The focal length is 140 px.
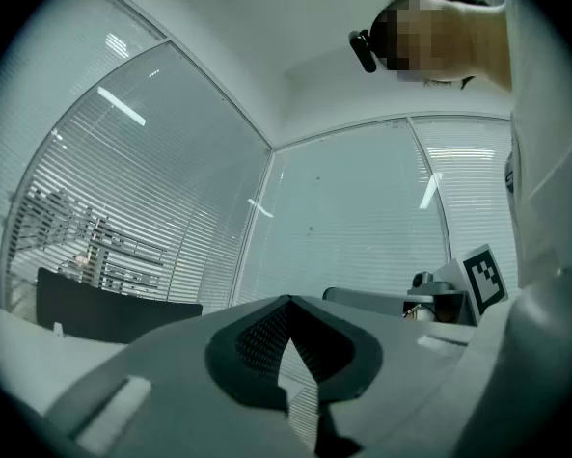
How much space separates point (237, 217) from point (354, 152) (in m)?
0.864

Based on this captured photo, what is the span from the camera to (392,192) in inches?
23.93

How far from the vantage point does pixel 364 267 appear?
0.577 metres

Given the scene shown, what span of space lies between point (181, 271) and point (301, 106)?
6.072ft

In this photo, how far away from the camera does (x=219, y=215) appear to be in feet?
2.724

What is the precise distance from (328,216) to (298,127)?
38.21 inches

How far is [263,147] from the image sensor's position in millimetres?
1136

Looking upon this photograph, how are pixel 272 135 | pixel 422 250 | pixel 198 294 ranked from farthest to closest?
pixel 272 135
pixel 198 294
pixel 422 250

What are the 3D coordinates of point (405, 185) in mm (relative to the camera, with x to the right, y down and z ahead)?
(589, -214, 578)

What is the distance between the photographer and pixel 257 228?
1.003 metres

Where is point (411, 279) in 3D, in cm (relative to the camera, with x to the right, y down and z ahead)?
(50.4, 20.6, 46.0)

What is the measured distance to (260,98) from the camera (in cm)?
102.1

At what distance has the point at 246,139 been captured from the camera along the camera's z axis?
3.185ft

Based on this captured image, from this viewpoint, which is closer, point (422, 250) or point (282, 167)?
point (422, 250)

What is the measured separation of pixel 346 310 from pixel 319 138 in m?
1.217

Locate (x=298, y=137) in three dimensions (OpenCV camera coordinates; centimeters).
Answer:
(10.1, -76.9, 109.5)

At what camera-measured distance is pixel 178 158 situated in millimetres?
602

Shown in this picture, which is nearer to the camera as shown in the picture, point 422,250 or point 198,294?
point 422,250

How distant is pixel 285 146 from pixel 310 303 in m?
1.324

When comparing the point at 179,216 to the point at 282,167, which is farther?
the point at 282,167

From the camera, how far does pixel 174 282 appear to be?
59.8 centimetres

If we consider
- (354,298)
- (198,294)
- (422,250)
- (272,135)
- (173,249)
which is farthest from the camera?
(272,135)

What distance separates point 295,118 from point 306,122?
0.219 metres
